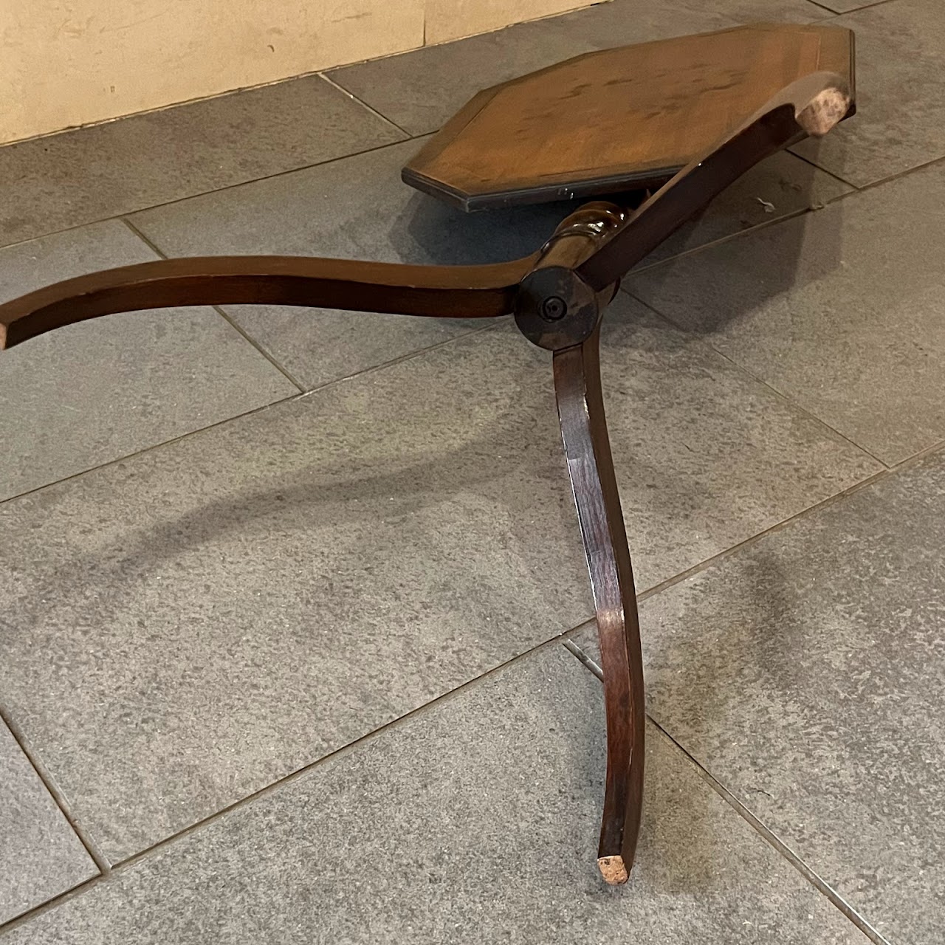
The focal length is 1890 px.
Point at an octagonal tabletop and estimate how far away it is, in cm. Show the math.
Position in the image: (617, 114)
Opposite edges: (409, 182), (851, 39)
Apparent span = sqrt((851 - 409)^2 + (182 - 39)^2) = 465 px
Physical span: about 43.0 cm
Depth = focal length * physical span / apparent span = 1890 * 43.0 / 465 = 174.8 cm
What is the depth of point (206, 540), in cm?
147.0
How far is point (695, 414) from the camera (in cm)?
160.1
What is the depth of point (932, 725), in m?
1.35
